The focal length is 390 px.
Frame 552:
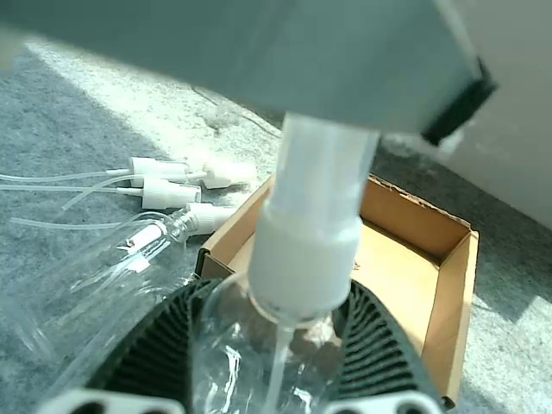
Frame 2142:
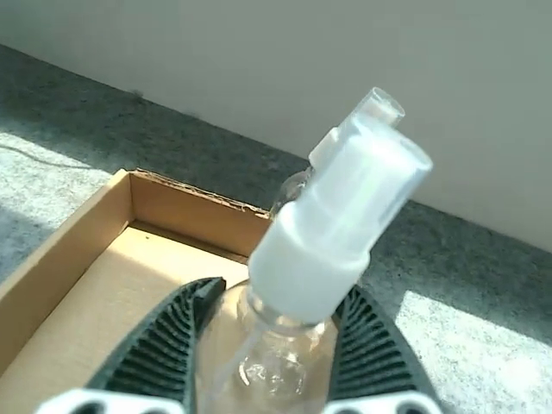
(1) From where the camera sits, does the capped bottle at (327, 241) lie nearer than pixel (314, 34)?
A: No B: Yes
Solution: B
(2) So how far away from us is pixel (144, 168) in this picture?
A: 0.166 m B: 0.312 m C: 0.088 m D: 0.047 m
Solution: B
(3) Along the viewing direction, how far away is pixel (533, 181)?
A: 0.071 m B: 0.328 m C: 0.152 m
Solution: B
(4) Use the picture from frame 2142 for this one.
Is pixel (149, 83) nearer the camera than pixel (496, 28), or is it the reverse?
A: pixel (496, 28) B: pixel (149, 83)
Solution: A
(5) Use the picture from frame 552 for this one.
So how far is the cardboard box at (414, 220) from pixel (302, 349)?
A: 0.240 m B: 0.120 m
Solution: A
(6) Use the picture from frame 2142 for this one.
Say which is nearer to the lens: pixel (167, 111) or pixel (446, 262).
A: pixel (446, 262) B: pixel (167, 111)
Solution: A
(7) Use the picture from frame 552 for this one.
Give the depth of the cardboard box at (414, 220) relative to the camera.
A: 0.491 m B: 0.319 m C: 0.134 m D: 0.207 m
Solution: B
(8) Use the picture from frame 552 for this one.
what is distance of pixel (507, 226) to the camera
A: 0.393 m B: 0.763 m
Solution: A
